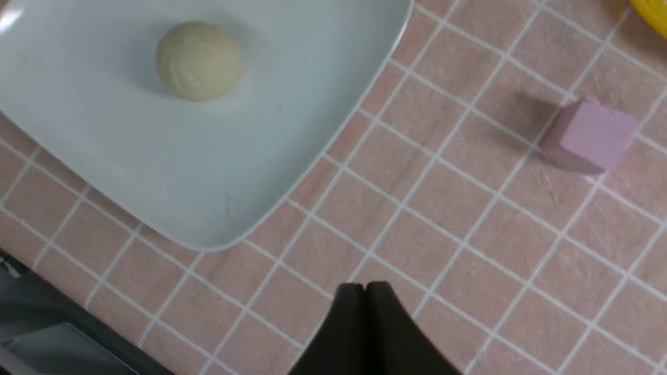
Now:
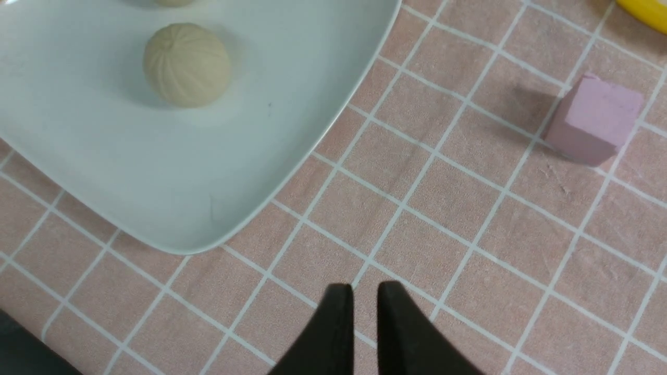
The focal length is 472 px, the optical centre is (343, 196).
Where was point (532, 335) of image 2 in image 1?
[508, 324]
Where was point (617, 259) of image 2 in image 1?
[592, 262]
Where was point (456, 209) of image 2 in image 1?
[451, 210]
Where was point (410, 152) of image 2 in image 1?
[412, 156]
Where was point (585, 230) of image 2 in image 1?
[568, 233]
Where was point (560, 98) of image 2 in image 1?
[562, 107]
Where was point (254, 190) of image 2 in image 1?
[266, 188]
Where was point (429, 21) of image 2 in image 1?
[440, 21]
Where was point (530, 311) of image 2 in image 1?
[508, 304]
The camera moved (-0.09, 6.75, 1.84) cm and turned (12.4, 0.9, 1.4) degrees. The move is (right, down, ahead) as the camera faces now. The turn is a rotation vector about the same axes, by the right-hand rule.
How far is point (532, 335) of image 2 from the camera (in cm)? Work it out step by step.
Match in image 1: (508, 324)
Lens distortion: small
Without the rotation = (508, 324) rotated by (-12.4, -0.9, -1.4) degrees = (518, 437)
Disparity in y = 437 − 335 = 102 px
Pixels from centre = 437 − 196 = 241 px
Depth = (focal length × move down − pixels from centre × move ahead) ÷ disparity = (472 × 6.75 − 241 × 1.84) ÷ 102 = (3186 − 443.44) ÷ 102 = 2742.56 ÷ 102 = 26.9 cm
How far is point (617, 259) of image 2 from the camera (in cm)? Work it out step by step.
Match in image 1: (592, 262)
Lens distortion: small
Without the rotation = (592, 262) rotated by (-12.4, -0.9, -1.4) degrees = (599, 364)
Disparity in y = 364 − 259 = 105 px
Pixels from centre = 364 − 196 = 168 px
Depth = (focal length × move down − pixels from centre × move ahead) ÷ disparity = (472 × 6.75 − 168 × 1.84) ÷ 105 = (3186 − 309.12) ÷ 105 = 2876.88 ÷ 105 = 27.4 cm
